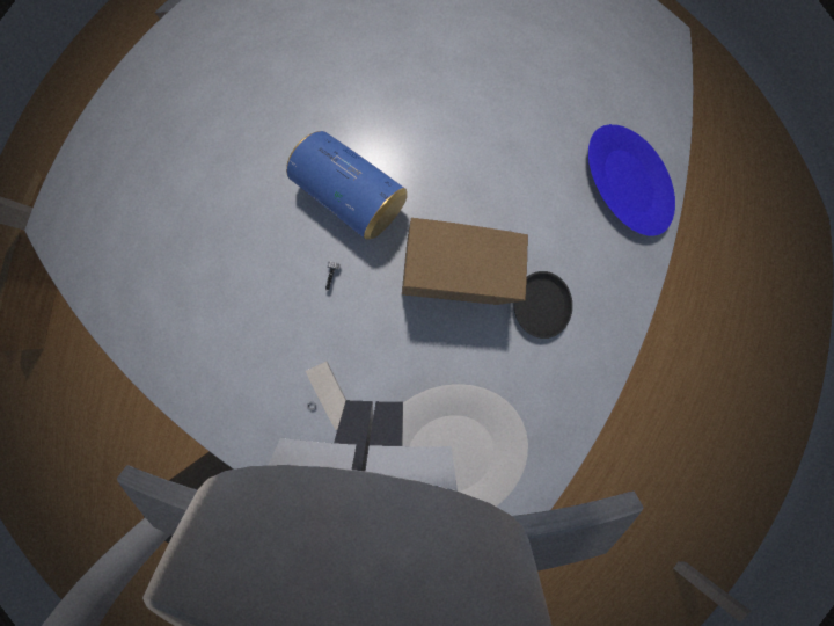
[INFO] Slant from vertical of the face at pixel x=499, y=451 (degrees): 67
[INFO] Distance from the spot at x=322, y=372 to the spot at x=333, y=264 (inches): 4.6
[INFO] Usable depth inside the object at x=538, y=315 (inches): 0.4
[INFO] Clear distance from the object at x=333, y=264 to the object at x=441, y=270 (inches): 2.7
